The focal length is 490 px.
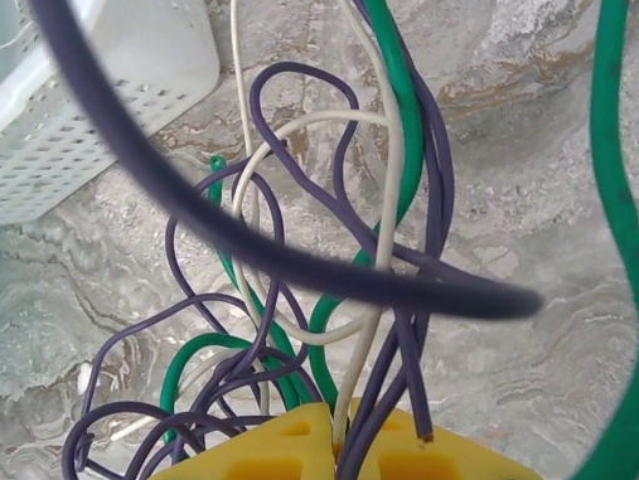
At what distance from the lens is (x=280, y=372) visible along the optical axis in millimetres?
120

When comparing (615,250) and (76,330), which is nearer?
(615,250)

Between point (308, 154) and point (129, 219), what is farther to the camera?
point (129, 219)

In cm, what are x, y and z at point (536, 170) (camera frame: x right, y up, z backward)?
(8.2, 2.6, -18.3)

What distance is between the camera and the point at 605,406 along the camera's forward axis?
16.1 centimetres

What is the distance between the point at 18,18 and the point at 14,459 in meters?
0.337

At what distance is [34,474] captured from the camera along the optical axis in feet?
1.051

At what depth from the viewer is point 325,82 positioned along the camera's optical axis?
241mm

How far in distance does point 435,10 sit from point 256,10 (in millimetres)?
107

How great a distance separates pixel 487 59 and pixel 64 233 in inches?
11.35

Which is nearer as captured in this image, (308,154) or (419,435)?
(419,435)

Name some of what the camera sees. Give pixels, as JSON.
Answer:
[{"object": "cables", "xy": [306, 267]}]

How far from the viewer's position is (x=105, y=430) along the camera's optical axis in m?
0.291

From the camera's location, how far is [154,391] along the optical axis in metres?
0.274

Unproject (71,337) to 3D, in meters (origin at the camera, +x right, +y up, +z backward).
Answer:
(-0.160, -0.063, -0.320)

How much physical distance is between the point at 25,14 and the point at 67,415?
31.3cm

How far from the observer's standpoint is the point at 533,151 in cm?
18.5

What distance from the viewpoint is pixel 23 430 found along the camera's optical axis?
33.4 centimetres
